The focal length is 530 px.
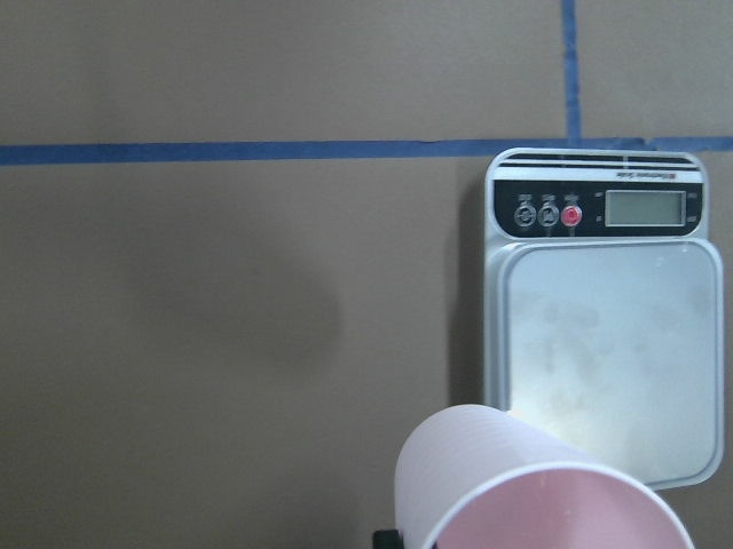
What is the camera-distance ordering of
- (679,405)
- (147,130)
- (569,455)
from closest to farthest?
1. (569,455)
2. (147,130)
3. (679,405)

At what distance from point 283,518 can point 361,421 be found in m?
0.071

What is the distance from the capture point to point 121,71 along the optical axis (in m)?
0.281

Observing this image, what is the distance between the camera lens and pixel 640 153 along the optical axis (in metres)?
0.321

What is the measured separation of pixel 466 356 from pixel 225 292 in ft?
0.487

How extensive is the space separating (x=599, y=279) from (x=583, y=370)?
0.172 feet

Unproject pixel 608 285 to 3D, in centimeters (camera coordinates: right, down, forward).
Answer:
(13.8, 0.4, 30.4)

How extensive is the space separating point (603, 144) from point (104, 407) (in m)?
0.334

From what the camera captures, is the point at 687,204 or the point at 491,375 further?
the point at 687,204

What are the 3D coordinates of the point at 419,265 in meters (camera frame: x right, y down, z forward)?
(0.031, -0.007, 0.318)

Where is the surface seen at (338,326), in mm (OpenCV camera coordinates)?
(-17, 28, 309)

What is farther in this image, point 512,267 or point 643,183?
point 643,183

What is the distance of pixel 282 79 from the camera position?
297 millimetres

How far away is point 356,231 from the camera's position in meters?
0.309

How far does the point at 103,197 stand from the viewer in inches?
11.09

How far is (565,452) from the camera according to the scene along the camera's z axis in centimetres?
19.0

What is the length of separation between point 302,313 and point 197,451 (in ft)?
0.315

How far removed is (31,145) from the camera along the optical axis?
0.897 ft

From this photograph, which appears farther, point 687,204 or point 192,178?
point 687,204

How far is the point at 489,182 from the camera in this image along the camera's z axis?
0.993ft

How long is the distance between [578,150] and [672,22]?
125 mm

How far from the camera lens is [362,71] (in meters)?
0.306

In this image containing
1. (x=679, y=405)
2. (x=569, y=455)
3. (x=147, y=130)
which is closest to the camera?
(x=569, y=455)
